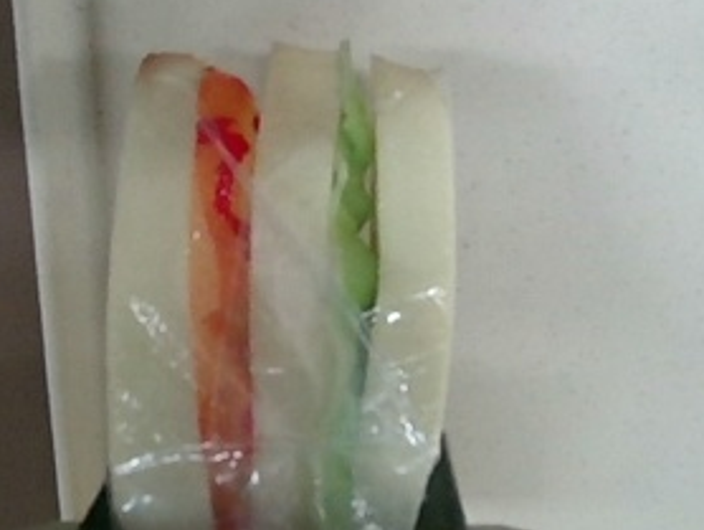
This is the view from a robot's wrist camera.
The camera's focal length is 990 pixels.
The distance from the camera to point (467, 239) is 19.2 cm.
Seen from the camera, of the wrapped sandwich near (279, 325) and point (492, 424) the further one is point (492, 424).
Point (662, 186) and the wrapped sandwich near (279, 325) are 9.2 cm apart.
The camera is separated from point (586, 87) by 18.1 cm.
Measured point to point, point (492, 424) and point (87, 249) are 8.9 cm apart.
